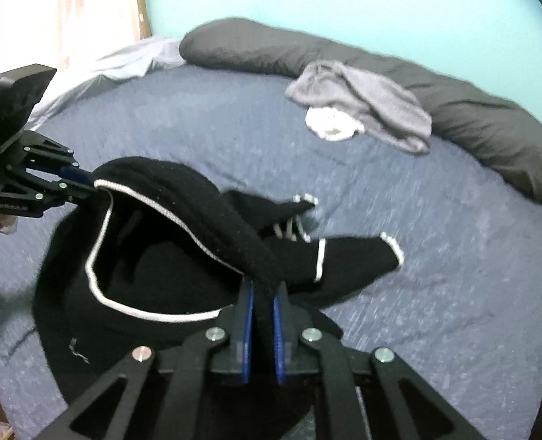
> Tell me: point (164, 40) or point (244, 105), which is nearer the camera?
Point (244, 105).
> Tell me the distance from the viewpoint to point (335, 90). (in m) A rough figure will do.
0.56 metres.
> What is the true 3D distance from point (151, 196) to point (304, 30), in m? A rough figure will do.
1.15 metres.
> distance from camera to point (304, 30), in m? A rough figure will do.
0.84 metres.
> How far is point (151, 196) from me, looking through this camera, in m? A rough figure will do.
0.14 metres.
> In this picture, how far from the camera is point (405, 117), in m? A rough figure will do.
0.51 metres.
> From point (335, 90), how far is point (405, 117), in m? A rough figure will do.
0.20 metres.
